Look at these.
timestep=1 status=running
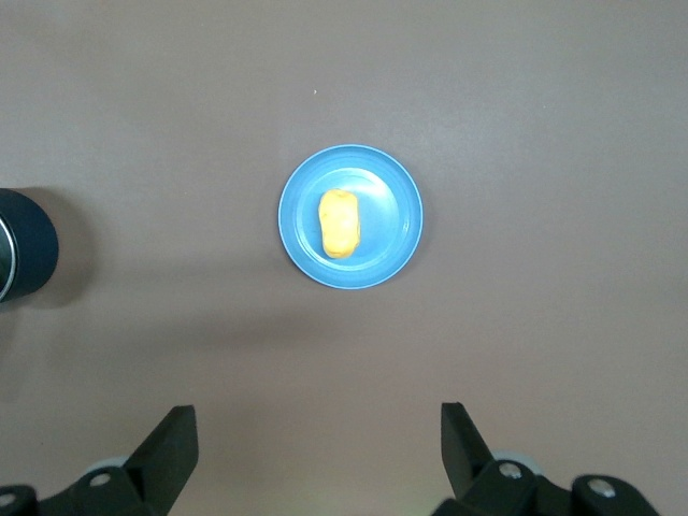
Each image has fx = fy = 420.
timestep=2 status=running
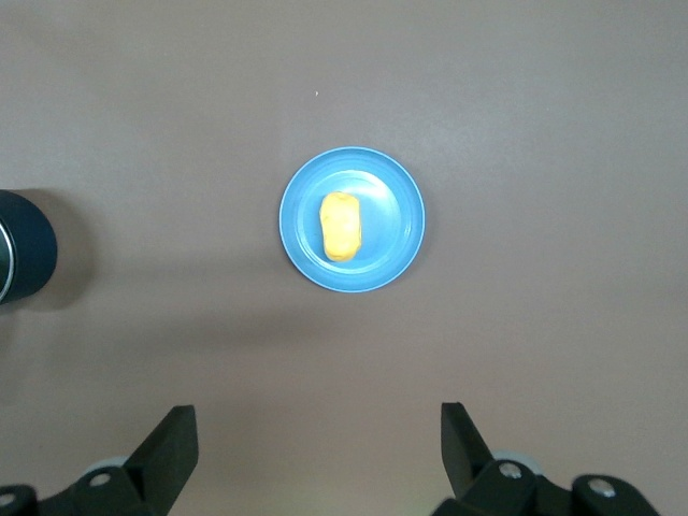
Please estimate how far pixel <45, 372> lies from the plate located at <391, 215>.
22.4in
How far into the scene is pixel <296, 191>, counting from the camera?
22.4in
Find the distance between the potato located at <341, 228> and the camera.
21.1in
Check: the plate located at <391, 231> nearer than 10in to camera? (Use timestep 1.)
Nope
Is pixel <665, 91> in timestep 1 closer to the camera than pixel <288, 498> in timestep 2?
Yep
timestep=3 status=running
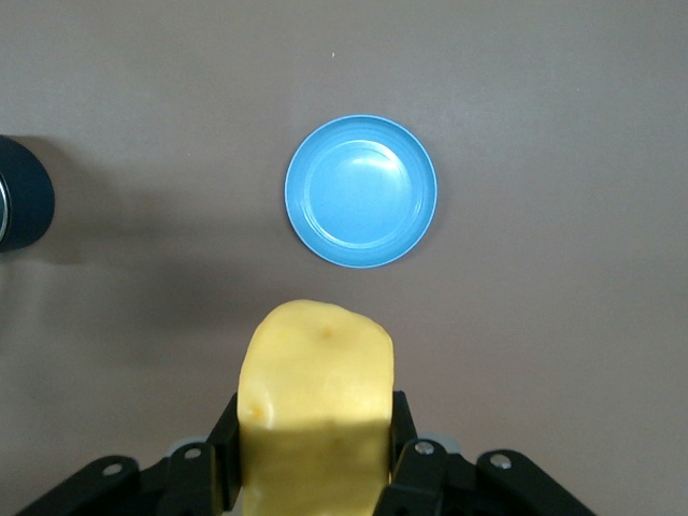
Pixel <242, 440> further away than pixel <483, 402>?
Nope
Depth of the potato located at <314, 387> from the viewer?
5.1in
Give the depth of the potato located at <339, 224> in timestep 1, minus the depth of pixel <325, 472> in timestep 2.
-4.0in
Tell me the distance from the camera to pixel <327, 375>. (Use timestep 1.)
24.6in
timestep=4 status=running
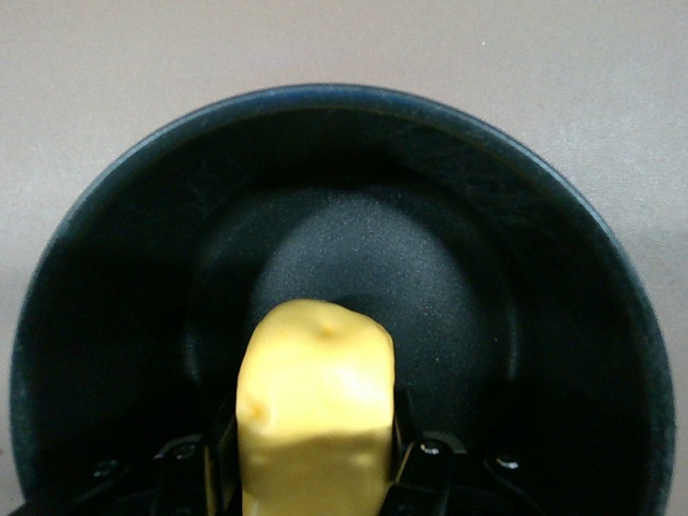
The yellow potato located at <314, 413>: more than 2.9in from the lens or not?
Yep
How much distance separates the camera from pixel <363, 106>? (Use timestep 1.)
22.4in
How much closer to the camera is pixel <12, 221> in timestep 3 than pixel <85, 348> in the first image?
4.7in
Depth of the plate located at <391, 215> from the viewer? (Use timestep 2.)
22.8in
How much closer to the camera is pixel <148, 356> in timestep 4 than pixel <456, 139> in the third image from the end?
16.0in
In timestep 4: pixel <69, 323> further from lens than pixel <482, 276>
Nope
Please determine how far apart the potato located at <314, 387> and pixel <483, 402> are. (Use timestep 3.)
22.2in
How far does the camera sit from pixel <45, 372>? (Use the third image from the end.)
24.5in
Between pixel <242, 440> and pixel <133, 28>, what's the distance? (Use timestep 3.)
22.9in
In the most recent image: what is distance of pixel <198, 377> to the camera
7.4in
